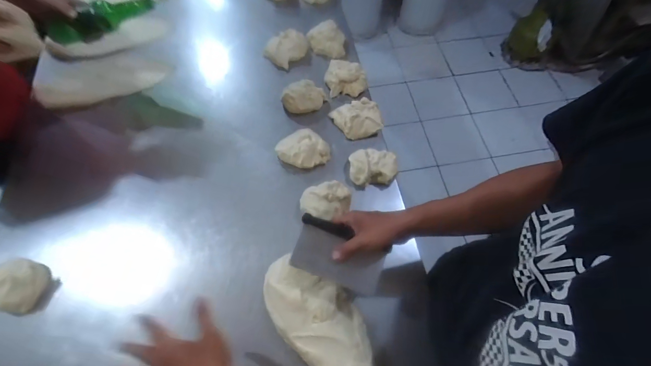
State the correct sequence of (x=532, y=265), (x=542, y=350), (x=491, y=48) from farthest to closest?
(x=491, y=48), (x=532, y=265), (x=542, y=350)

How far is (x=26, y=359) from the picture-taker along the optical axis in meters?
0.604

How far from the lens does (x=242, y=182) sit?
0.775m

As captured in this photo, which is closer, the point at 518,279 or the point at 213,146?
the point at 518,279

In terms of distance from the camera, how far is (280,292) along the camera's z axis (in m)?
0.571

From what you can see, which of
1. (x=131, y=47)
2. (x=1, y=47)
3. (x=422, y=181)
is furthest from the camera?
(x=422, y=181)

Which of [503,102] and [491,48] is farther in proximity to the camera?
[491,48]

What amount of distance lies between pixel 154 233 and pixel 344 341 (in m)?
0.468

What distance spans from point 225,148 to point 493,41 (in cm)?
223.7

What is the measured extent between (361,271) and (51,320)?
23.93 inches

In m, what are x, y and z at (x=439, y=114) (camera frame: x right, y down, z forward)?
(0.681, -0.405, 1.922)

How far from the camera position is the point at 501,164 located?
5.904ft

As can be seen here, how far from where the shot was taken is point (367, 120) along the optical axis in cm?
78.5

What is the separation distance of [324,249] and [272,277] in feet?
0.405

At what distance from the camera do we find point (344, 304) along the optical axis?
1.890ft

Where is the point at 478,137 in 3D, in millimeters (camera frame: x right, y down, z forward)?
(869, -257, 1841)

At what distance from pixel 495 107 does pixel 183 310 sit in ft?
6.479

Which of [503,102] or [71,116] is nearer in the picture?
[71,116]

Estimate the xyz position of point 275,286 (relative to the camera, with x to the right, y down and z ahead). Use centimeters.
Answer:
(-8.9, 18.5, 57.8)

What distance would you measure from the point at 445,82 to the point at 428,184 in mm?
728

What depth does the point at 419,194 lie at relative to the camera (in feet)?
5.860

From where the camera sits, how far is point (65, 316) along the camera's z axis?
0.626 meters

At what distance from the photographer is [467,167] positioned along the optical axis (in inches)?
70.26
